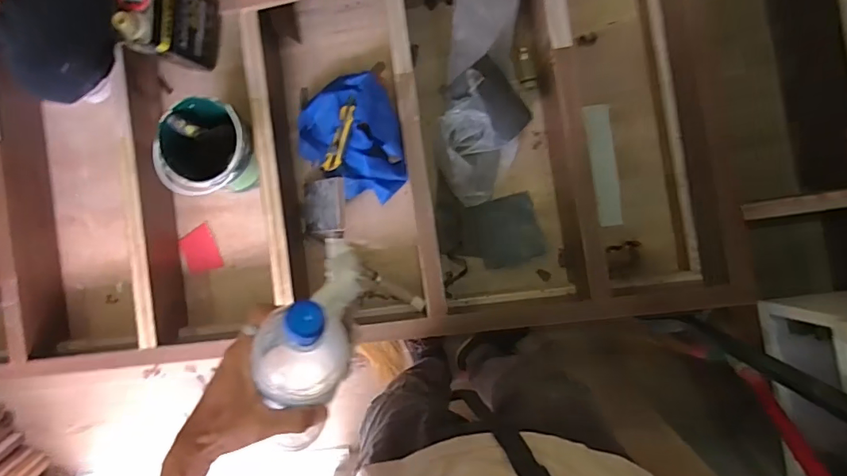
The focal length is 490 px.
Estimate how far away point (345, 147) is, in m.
1.028
